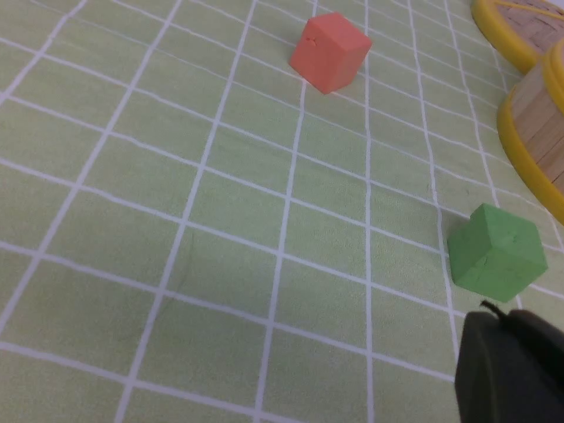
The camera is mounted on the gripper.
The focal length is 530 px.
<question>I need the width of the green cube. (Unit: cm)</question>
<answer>5.3</answer>
